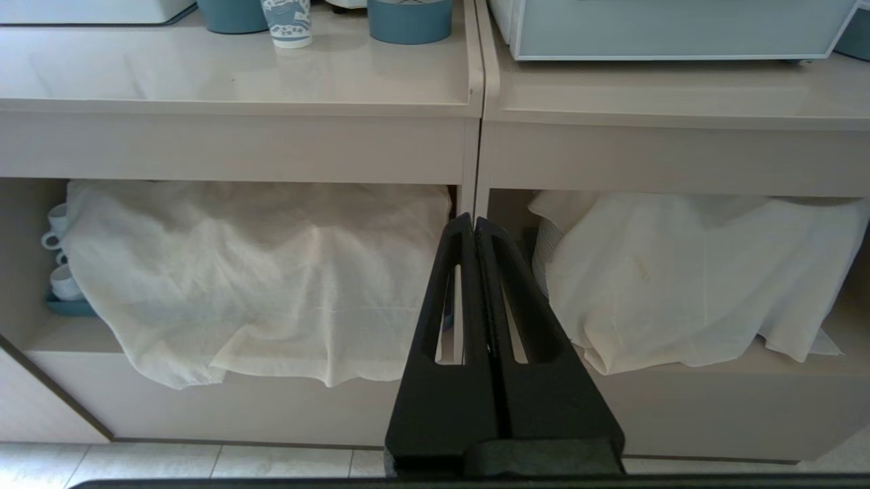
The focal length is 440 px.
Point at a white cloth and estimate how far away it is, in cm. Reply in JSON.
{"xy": [684, 274], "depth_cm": 72.7}
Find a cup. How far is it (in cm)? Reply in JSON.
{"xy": [297, 31], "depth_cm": 56.7}
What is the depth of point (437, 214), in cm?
78.2
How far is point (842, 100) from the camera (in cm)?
47.7
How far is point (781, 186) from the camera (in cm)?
51.3
